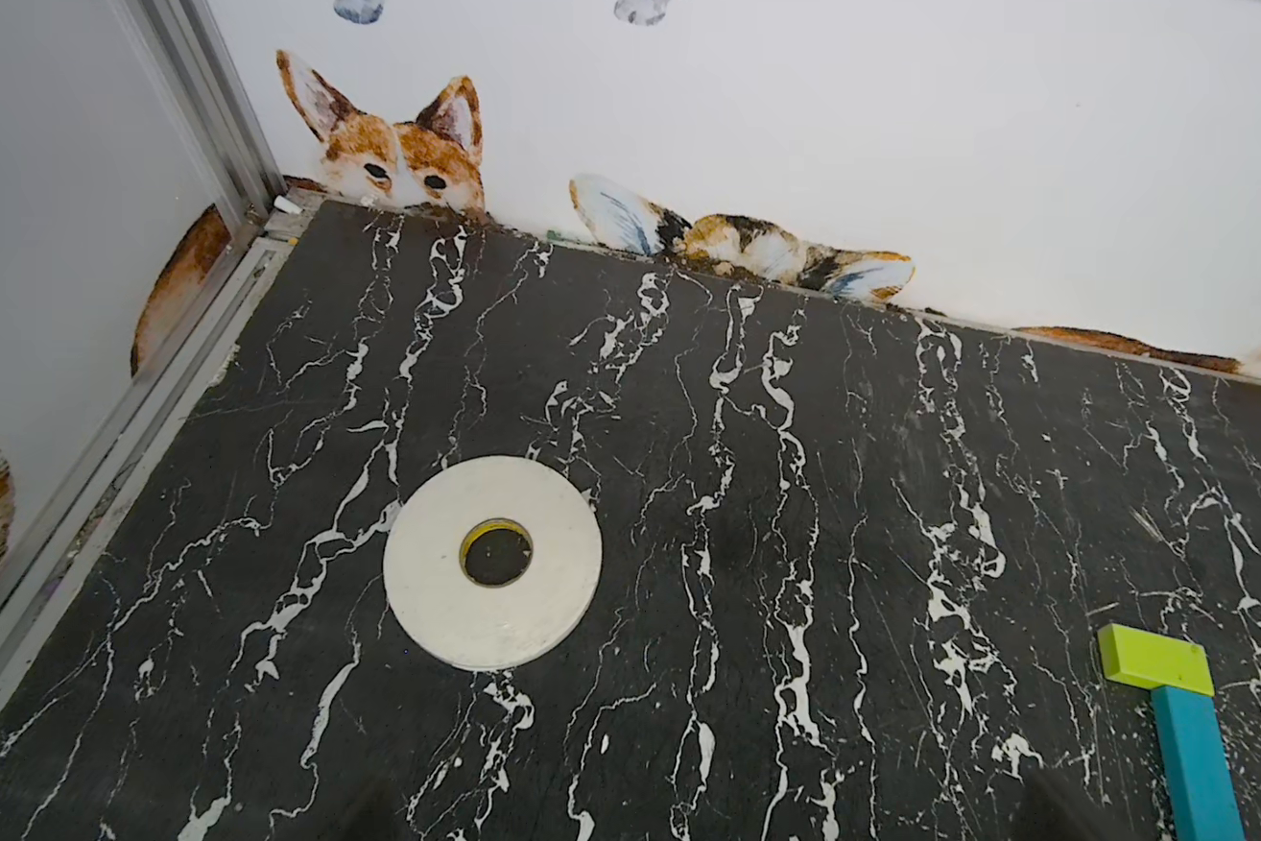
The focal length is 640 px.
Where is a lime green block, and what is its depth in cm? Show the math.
Position in the image: (1146, 660)
Opposite edges: (1100, 648), (1210, 676)
Span in pixels = √((1210 - 1100)² + (676 - 648)²) = 114 px
Real span ≈ 6.5 cm
Distance from the camera = focal length · real span / span in pixels = 640 · 6.5 / 114 = 36.5 cm
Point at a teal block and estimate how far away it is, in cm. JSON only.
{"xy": [1210, 832], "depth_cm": 34.2}
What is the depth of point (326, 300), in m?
0.464
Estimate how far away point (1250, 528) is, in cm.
47.2
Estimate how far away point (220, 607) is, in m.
0.347
